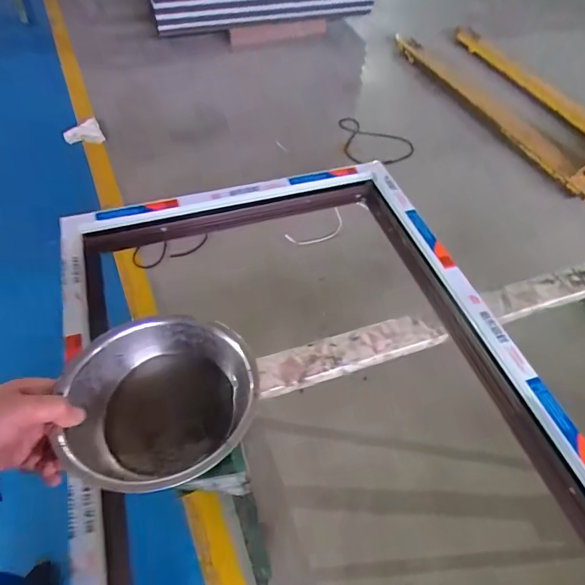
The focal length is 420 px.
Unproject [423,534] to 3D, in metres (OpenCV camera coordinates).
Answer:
(0.396, 0.732, 1.275)

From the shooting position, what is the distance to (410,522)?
1.300 m

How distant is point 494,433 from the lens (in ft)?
4.809

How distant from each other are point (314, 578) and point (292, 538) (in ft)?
0.394

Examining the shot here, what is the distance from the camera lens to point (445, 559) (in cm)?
122.5

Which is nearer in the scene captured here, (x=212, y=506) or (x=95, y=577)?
(x=95, y=577)

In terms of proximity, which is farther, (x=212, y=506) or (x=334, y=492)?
(x=334, y=492)

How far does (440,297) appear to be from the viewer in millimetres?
832

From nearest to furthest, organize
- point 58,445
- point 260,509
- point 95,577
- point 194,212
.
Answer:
1. point 58,445
2. point 95,577
3. point 194,212
4. point 260,509

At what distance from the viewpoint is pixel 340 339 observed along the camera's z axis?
2.434ft

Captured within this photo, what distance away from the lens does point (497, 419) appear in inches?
58.39

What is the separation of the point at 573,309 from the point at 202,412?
6.391ft

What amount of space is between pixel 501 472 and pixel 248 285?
3.925ft

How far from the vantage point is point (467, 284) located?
73.3 cm

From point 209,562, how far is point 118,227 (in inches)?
37.52

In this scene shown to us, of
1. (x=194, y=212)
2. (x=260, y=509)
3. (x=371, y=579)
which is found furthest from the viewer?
(x=260, y=509)

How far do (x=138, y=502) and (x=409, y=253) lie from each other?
2.842 ft

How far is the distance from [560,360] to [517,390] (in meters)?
1.588

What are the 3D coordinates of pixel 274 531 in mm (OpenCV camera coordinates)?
(-55, 732, 1290)

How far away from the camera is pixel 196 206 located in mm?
849

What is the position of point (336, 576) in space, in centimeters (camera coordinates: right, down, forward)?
(12.5, 81.3, 120.8)

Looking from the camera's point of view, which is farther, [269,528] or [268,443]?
[268,443]

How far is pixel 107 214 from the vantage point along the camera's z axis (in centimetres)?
80.2
